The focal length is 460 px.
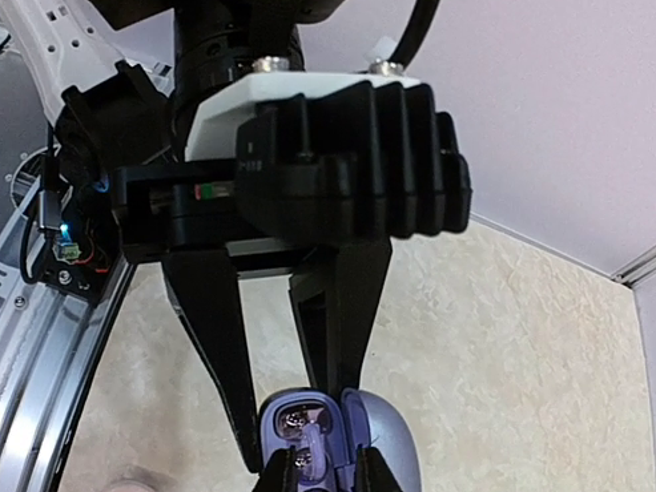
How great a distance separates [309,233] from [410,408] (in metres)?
0.383

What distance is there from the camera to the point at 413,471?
0.124 meters

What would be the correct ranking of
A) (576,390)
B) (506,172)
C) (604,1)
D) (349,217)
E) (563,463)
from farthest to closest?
(506,172)
(576,390)
(563,463)
(604,1)
(349,217)

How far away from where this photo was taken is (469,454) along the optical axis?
40.3 centimetres

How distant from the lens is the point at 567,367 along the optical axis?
0.507 meters

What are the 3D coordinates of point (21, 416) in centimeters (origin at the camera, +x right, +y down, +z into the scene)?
(-23.8, 13.5, 28.1)

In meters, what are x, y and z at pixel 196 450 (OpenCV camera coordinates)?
(-0.103, 0.162, 0.325)

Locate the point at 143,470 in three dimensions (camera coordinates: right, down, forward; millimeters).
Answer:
(-141, 173, 300)

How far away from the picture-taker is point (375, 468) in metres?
0.081

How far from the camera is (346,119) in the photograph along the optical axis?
66 mm

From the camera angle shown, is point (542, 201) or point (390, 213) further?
point (542, 201)

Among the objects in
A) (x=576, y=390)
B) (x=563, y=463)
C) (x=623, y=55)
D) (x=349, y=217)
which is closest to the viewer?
(x=349, y=217)

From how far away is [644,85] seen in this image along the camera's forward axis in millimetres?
416

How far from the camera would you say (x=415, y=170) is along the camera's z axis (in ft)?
0.219

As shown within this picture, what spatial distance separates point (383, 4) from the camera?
0.418 m

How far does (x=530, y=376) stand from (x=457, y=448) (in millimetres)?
139

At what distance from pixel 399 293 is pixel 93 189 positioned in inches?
12.32

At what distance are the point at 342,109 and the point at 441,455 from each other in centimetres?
40.8

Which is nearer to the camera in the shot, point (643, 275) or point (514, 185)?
point (514, 185)

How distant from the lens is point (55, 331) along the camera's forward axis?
1.070 ft

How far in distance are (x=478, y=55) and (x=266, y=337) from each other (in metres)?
0.364

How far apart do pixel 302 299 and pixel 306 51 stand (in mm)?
385

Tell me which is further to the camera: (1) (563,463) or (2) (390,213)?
(1) (563,463)
